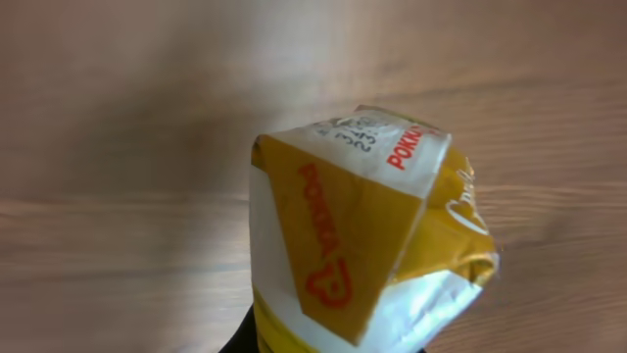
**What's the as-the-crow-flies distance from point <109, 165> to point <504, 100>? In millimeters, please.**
Straight line: 358 millimeters.

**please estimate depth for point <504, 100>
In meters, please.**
Maybe 0.306 meters.

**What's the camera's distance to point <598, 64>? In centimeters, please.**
Approximately 31.5 centimeters.

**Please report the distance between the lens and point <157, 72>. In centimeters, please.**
Somewhere near 23.9 centimeters.

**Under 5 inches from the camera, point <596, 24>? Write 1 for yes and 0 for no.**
0

